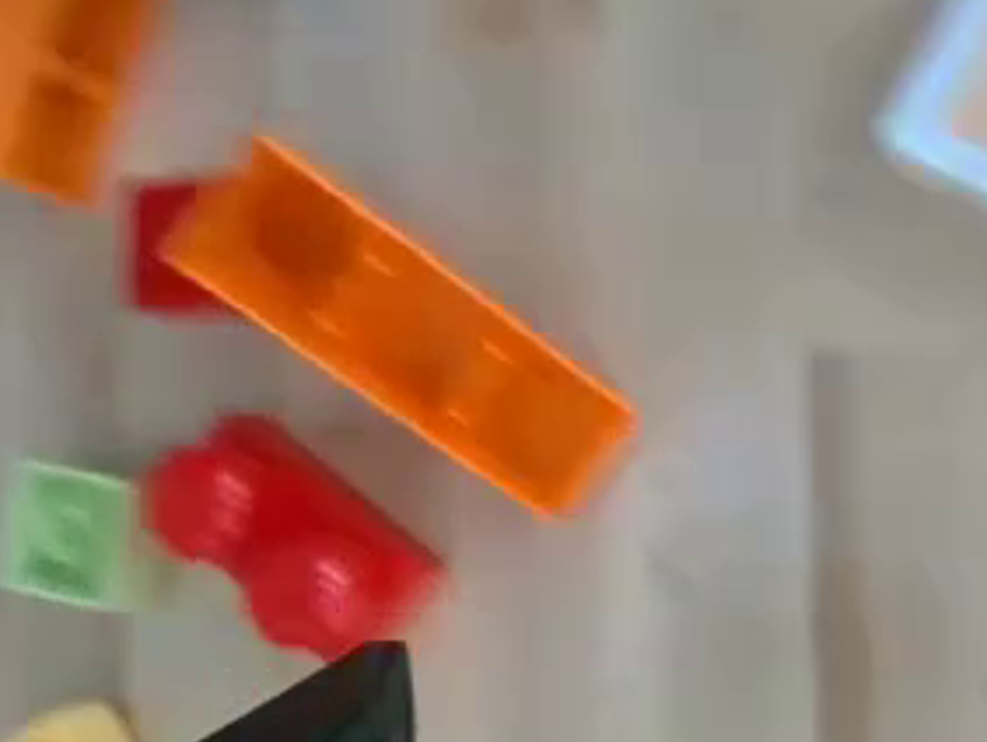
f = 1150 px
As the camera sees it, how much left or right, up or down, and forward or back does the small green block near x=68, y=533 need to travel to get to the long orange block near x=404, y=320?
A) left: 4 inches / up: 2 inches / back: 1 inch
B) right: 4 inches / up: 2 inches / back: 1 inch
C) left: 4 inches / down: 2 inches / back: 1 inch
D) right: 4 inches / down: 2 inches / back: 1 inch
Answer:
B)
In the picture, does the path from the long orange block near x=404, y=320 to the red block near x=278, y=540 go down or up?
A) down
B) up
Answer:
A)
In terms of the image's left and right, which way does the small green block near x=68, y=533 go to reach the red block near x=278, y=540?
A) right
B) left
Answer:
A)
